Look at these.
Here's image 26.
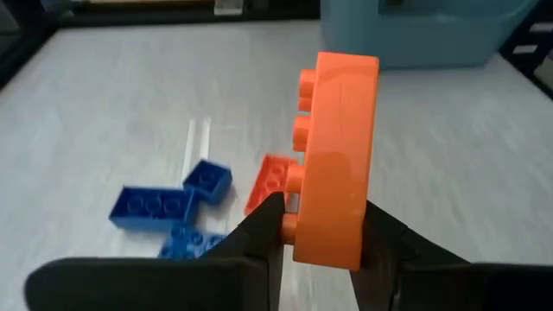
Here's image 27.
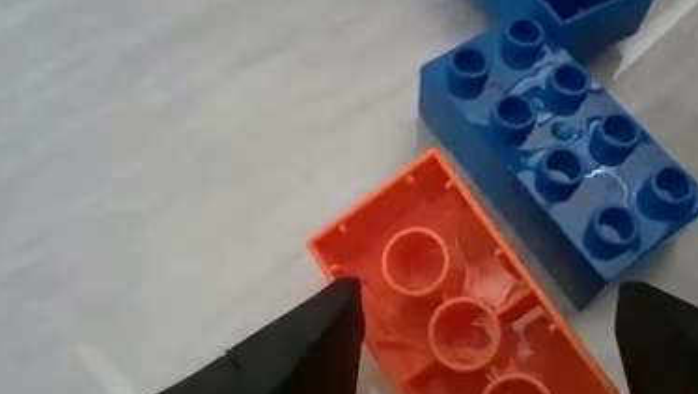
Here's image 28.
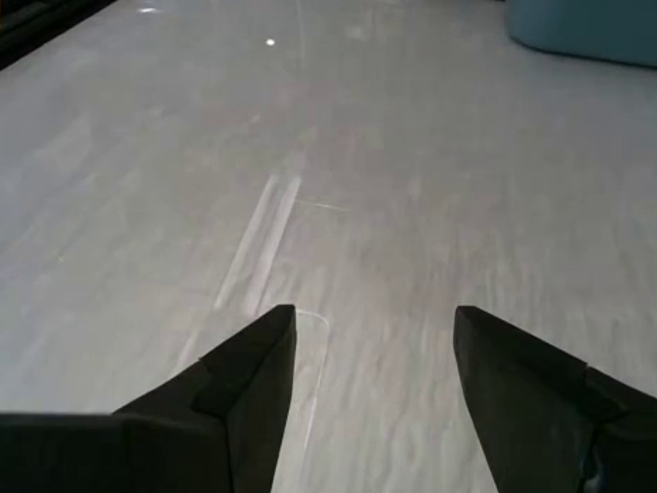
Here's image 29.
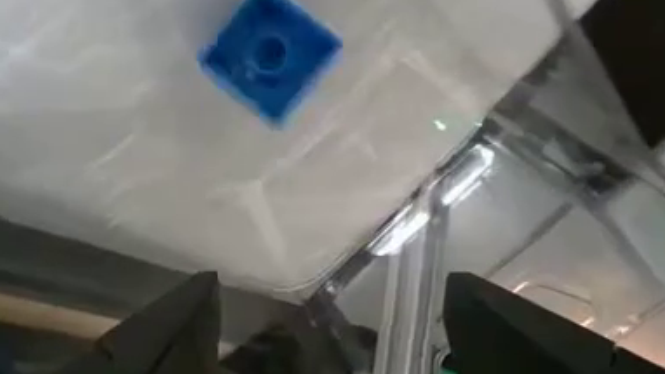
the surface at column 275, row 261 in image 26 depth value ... 77 millimeters
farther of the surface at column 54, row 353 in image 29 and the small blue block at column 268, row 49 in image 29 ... the surface at column 54, row 353 in image 29
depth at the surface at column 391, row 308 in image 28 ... 246 millimeters
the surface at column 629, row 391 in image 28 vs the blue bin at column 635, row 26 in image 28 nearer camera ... the surface at column 629, row 391 in image 28
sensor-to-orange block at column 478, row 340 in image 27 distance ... 108 millimeters
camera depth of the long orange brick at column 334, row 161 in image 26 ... 84 millimeters
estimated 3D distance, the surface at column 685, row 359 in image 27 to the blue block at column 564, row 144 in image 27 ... 61 millimeters
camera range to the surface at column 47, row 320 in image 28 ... 225 millimeters
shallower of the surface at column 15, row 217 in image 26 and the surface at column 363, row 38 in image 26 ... the surface at column 15, row 217 in image 26
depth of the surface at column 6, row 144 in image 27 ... 162 millimeters
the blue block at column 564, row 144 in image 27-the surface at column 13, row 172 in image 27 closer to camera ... the blue block at column 564, row 144 in image 27
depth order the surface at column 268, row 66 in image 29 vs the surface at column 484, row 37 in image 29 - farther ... the surface at column 484, row 37 in image 29
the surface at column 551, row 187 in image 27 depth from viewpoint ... 120 millimeters
